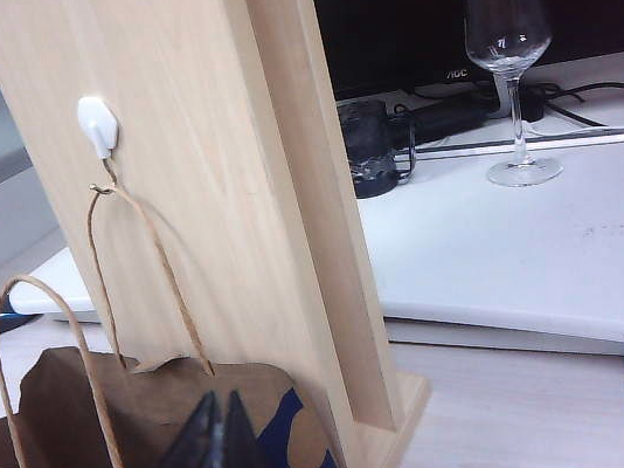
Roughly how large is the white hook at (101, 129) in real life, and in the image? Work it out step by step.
Actual span ≈ 3.1 cm
Edge pixels: (83, 97), (112, 148)
Span in pixels = √((112 - 83)² + (148 - 97)²) = 59 px
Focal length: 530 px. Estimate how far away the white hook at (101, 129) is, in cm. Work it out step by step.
Distance from the camera = focal length × actual span / span in pixels = 530 × 3.1 / 59 = 27.8 cm
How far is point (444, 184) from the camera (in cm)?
59.0
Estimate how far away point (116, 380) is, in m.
0.327
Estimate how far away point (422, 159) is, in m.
0.668
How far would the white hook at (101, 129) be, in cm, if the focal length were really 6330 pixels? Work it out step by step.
Distance from the camera = focal length × actual span / span in pixels = 6330 × 3.1 / 59 = 332.6 cm
